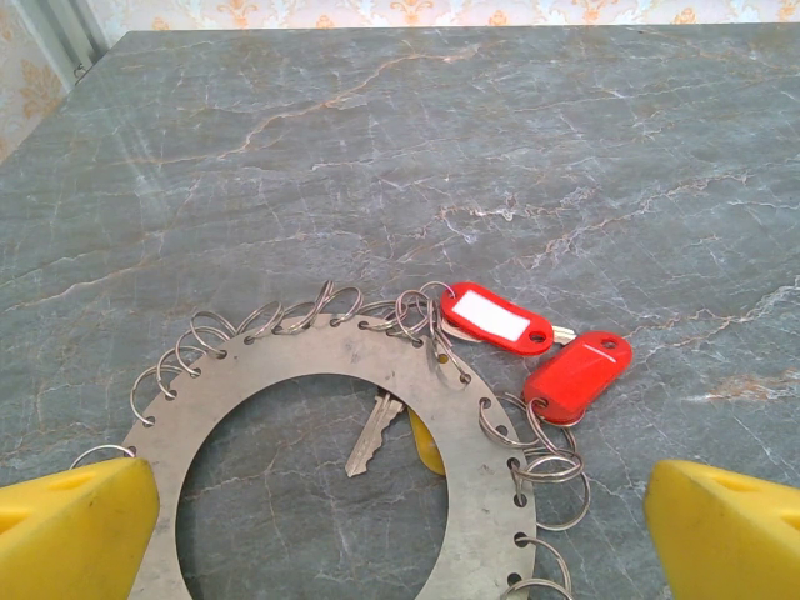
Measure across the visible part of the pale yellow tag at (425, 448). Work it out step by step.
True size ≈ 2.5 cm
Endpoints: (410, 409), (436, 474)
Size in the image = √((436 − 410)² + (474 − 409)²) = 70 px
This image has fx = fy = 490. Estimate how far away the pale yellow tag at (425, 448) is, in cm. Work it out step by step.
Distance = focal length × true size / size in the image = 490 × 2.5 / 70 = 17.5 cm
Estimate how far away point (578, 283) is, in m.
0.215
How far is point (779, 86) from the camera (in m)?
0.305
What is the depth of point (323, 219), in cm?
24.9
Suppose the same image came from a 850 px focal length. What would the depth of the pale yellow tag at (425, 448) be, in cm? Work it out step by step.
Distance = focal length × true size / size in the image = 850 × 2.5 / 70 = 30.4 cm
